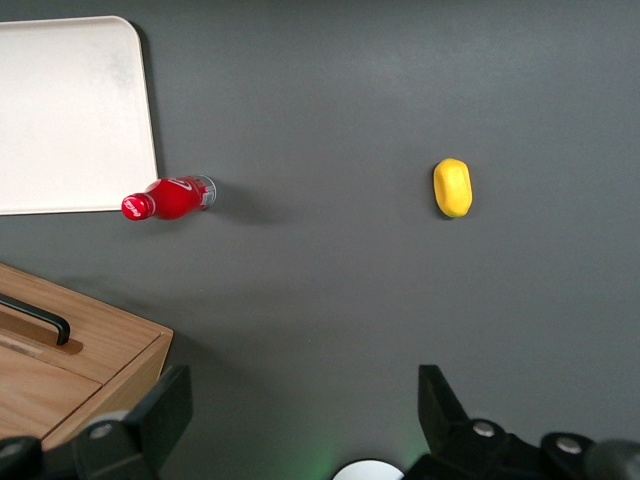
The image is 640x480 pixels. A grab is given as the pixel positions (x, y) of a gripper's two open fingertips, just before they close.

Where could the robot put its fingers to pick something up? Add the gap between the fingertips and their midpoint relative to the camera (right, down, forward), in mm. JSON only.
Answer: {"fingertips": [[426, 190], [473, 186]], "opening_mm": 67, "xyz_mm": [180, -75, 551]}

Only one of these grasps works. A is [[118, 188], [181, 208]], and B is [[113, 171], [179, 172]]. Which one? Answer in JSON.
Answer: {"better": "A", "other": "misses"}

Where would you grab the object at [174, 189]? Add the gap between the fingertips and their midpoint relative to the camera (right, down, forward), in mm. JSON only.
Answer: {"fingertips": [[151, 181], [162, 223]], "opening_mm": 48, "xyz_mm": [-187, -43, 430]}

